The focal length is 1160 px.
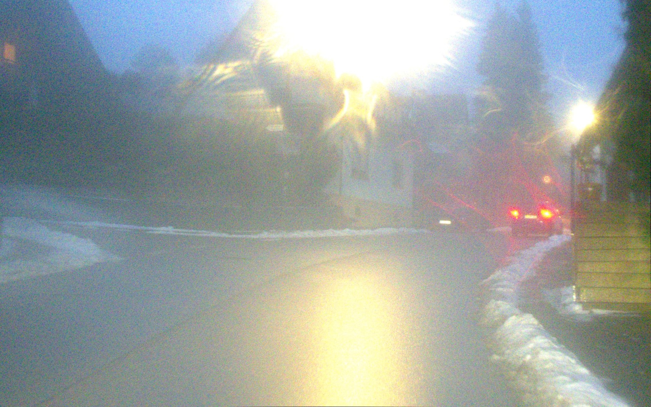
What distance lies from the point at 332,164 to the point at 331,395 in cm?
3644

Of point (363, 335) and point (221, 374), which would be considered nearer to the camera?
point (221, 374)

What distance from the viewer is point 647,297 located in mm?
14618

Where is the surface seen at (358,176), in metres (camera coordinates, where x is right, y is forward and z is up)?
(1.57, 51.25, 0.98)

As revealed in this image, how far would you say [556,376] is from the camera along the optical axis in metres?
9.08

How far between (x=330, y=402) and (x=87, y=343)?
3.73 metres

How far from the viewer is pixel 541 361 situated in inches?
387

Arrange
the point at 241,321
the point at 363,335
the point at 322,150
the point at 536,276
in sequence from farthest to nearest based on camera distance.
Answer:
the point at 322,150
the point at 536,276
the point at 241,321
the point at 363,335

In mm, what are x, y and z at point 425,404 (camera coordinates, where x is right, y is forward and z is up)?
(751, 8580, -1507)

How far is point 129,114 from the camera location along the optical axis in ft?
123

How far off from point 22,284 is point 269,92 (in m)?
35.7

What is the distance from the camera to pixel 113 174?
37229mm

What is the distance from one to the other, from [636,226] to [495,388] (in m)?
7.53

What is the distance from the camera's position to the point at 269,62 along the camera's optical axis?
172ft

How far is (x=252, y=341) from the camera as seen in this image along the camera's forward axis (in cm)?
1191

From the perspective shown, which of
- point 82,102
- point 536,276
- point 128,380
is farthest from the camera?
point 82,102

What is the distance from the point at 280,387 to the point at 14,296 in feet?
23.6

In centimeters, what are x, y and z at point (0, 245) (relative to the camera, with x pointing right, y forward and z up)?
(-582, 2094, -83)

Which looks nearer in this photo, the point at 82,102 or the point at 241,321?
the point at 241,321

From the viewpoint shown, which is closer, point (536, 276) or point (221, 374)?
point (221, 374)

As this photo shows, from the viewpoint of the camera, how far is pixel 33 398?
822 centimetres

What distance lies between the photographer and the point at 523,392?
9.05 m

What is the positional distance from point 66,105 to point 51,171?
2.25 m
